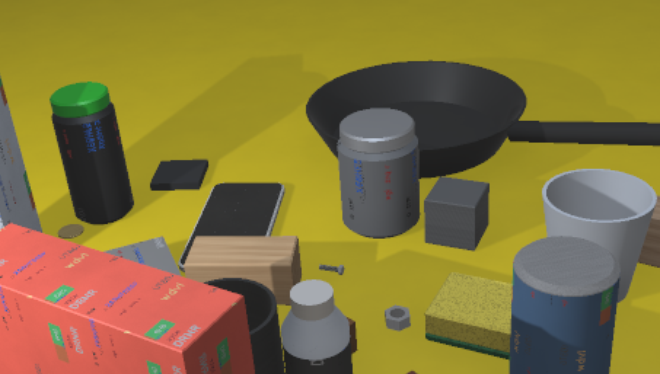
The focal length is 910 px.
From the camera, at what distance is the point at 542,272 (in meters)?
0.582

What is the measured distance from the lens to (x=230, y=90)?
1.198m

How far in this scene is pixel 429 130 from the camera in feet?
3.420

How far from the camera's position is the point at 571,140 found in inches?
35.93

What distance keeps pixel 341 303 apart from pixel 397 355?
0.083 m

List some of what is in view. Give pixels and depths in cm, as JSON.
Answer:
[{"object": "jar", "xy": [379, 172], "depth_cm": 81.6}, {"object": "block", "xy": [456, 213], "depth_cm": 81.5}]

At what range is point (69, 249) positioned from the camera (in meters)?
0.573

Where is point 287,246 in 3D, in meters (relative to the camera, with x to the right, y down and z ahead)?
(-0.036, 0.051, 0.775)

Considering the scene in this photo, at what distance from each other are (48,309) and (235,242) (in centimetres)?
27.6

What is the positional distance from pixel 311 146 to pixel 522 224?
279 mm

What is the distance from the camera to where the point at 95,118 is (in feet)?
2.824

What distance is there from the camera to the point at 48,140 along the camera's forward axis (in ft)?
3.625

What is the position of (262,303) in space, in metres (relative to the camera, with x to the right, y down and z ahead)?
(-0.048, 0.083, 0.646)

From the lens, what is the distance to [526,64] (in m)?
1.199
